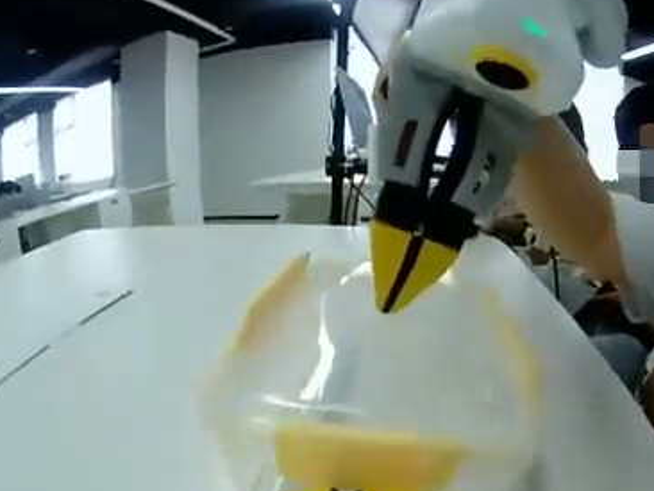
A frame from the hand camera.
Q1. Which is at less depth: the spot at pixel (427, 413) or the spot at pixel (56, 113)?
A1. The spot at pixel (427, 413)

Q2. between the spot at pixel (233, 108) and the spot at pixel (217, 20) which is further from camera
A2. The spot at pixel (233, 108)

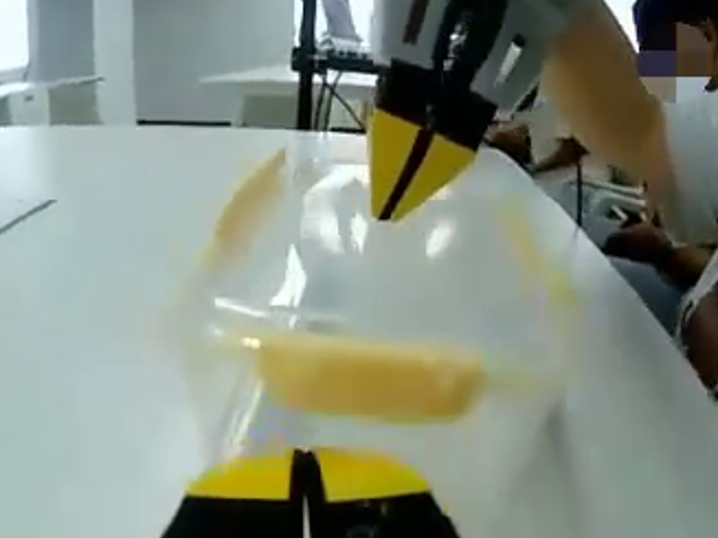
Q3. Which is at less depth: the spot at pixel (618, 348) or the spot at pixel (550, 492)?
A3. The spot at pixel (550, 492)

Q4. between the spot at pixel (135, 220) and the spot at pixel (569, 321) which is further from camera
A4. The spot at pixel (135, 220)

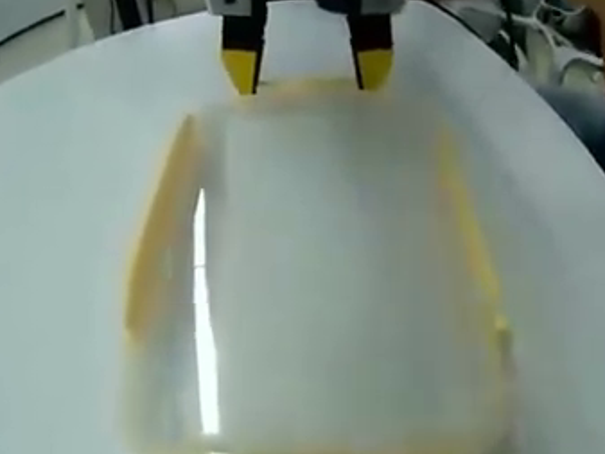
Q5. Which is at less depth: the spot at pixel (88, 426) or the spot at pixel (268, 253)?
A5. The spot at pixel (88, 426)

